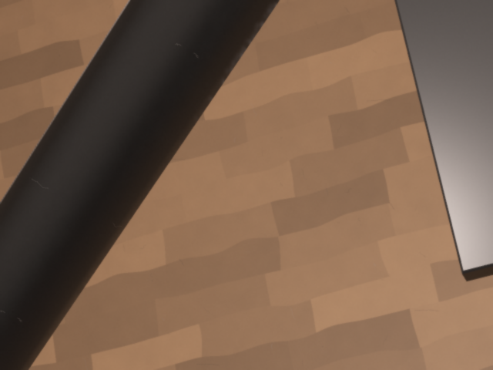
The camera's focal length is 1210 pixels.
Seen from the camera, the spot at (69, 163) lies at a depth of 0.436 m.
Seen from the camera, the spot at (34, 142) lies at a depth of 1.918 m.
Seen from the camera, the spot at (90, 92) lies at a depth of 0.433 m.
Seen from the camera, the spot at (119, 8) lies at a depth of 1.945 m.
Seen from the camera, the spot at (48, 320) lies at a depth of 0.463 m.
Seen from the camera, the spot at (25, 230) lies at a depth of 0.445 m.
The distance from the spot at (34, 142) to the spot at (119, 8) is 0.253 m.
